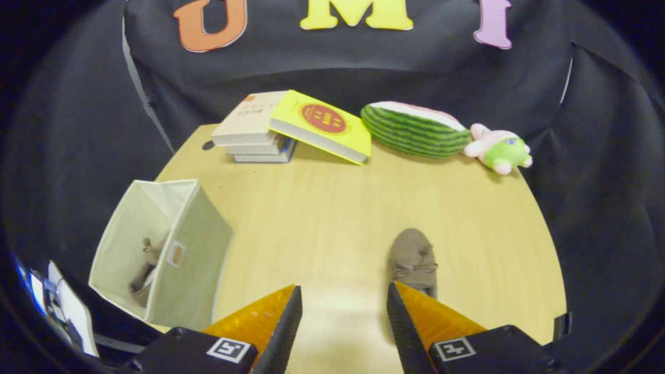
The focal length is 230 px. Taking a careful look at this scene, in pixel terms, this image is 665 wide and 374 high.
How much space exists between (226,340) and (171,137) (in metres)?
1.232

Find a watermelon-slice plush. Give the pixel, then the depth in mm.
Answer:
[415,128], 535 mm

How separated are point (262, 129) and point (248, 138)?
0.045 meters

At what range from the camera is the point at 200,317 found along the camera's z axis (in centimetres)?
28.8

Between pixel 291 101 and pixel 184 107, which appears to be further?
pixel 184 107

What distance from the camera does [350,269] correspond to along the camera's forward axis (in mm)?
390

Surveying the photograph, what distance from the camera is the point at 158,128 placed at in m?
0.887

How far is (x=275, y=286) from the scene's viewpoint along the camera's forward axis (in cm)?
37.3

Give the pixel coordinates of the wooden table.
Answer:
(322, 221)

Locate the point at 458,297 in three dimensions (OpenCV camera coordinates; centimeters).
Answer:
(21.7, 21.8, 31.9)

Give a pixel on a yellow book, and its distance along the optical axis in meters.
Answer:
[323, 124], 0.568 meters

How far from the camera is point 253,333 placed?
8.3 centimetres

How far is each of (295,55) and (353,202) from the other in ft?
1.883

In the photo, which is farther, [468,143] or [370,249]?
[468,143]

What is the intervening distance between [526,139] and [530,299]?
32.08 inches

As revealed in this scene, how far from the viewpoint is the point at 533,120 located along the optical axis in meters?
0.654

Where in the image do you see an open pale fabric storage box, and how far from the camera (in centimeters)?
(186,256), 29.4 centimeters

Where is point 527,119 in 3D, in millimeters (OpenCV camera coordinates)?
(778, -338, 659)

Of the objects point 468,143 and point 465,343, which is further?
point 468,143

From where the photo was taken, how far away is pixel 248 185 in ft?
1.909

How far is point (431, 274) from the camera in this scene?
11.86 inches
